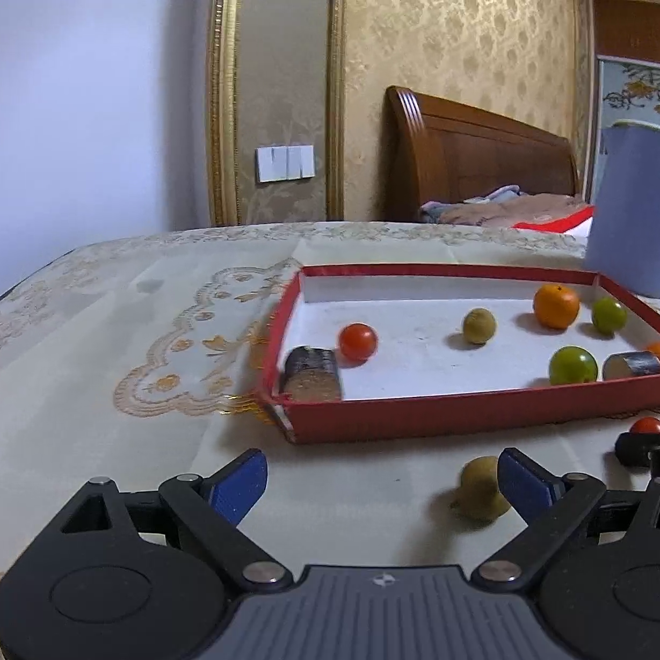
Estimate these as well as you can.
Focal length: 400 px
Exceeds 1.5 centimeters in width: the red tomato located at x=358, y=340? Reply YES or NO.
YES.
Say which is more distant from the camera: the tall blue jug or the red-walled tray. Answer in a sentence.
Of the tall blue jug and the red-walled tray, the more distant from the viewpoint is the tall blue jug.
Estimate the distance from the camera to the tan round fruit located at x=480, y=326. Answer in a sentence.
The image puts the tan round fruit located at x=480, y=326 at a depth of 30 centimeters.
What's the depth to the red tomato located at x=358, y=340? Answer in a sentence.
From where the picture was taken, the red tomato located at x=358, y=340 is about 27 centimeters away.
